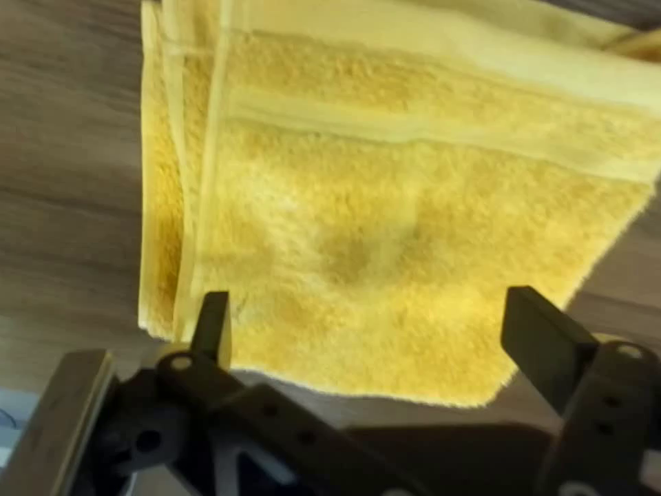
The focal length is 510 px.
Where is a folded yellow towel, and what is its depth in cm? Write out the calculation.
Position in the image: (407, 206)
Edges: (142, 201), (647, 204)
Apparent size = √((647 − 142)² + (204 − 201)²) = 505 px
True size ≈ 18.1 cm
Depth = focal length × true size / apparent size = 510 × 18.1 / 505 = 18.3 cm
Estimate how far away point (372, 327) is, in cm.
21.2
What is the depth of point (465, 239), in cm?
18.9
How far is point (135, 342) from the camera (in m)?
0.26
